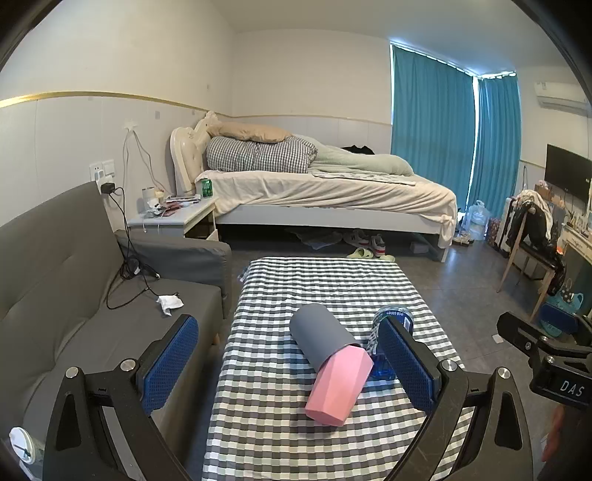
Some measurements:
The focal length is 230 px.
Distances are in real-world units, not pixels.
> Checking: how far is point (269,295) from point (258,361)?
16.5 centimeters
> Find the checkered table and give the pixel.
(281,437)
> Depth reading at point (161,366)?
7.0 centimeters
